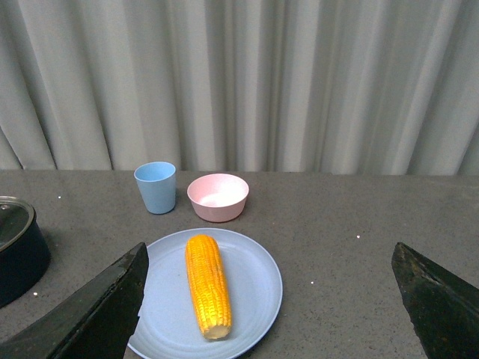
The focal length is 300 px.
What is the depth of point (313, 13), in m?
0.564
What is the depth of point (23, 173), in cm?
73.2
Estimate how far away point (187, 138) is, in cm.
72.4
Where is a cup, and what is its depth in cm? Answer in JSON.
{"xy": [156, 188], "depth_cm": 54.2}
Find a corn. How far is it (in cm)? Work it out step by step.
Pixel: (208, 284)
Edge pixels: (190, 290), (226, 283)
Apparent size = sqrt((226 - 190)^2 + (290 - 283)^2) = 37 px
Actual size: about 4.7 cm
Depth = focal length * actual size / apparent size = 300 * 4.7 / 37 = 38.1 cm
